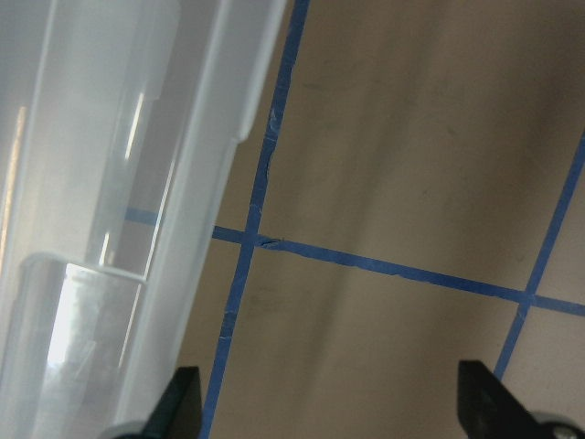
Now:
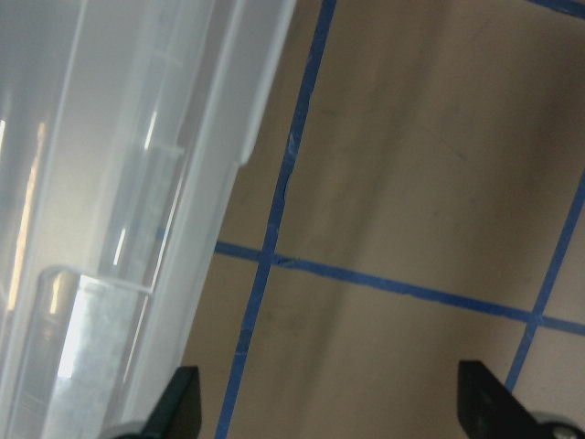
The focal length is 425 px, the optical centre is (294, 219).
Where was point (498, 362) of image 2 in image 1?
[490, 343]
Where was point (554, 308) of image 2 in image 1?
[547, 287]
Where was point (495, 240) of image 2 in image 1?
[487, 218]
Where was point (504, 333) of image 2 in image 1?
[495, 313]
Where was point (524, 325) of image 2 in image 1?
[516, 305]
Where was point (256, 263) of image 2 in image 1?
[238, 245]
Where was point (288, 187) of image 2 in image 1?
[270, 165]
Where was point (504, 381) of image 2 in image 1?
[495, 363]
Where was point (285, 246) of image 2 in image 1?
[269, 227]
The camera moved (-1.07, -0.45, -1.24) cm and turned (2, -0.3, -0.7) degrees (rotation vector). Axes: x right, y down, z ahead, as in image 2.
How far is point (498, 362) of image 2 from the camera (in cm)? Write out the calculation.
Match in image 1: (490, 343)
Lens distortion: small
Without the rotation = (490, 343) rotated by (-2, 0.3, 0.7) degrees = (493, 362)
Shift in x = 493 - 498 = -5 px, too small to triangulate
Depth by eye ≈ 36.9 cm
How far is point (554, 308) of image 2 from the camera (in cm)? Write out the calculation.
Match in image 1: (547, 287)
Lens distortion: small
Without the rotation = (547, 287) rotated by (-2, 0.3, 0.7) degrees = (551, 306)
Shift in x = 551 - 554 = -3 px, too small to triangulate
Depth by eye ≈ 36.3 cm
